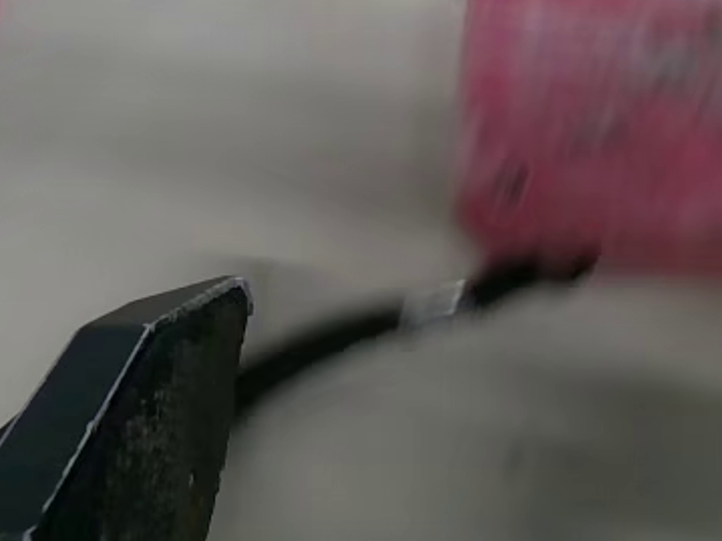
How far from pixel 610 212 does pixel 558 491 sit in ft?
0.123

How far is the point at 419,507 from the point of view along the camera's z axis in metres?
0.100

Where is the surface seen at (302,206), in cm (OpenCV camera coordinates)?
(-0.9, -1.0, 12.6)

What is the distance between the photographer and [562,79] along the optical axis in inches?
4.55

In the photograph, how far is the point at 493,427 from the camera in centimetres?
10.3

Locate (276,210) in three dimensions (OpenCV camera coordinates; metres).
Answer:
(-0.013, -0.010, 0.126)

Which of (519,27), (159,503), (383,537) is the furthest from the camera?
(519,27)

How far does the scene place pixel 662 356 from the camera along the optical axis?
0.339 feet

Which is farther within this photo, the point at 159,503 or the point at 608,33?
the point at 608,33

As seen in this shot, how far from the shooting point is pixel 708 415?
9.8 centimetres

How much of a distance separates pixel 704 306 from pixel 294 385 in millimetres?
58

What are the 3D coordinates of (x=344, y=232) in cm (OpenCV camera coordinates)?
(-0.2, -0.6, 12.2)

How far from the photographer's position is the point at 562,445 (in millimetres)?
101

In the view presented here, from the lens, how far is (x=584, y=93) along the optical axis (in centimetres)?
11.4

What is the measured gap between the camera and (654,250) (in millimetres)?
107

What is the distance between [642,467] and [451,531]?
2.5 cm

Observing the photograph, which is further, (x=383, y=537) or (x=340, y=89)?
(x=340, y=89)

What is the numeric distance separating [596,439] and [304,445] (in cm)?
3.8

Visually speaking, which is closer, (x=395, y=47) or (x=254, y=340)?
(x=254, y=340)

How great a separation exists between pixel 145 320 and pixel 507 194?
0.054m

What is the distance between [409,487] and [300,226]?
1.72 inches

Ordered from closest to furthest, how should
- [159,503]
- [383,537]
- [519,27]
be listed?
[159,503] < [383,537] < [519,27]

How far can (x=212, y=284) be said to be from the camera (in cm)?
9.7
